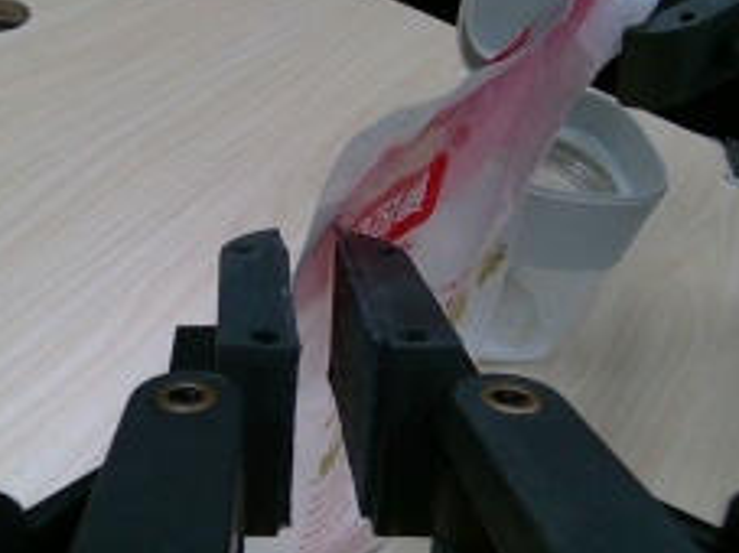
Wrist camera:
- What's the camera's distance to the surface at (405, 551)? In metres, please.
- About 0.265 metres
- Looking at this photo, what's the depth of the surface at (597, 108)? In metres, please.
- About 0.314 metres
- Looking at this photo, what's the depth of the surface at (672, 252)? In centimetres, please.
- About 42.9 centimetres
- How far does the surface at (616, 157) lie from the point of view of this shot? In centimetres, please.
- About 30.7 centimetres
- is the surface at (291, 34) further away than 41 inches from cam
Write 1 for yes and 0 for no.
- 0
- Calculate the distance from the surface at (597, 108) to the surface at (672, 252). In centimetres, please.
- About 14.9 centimetres
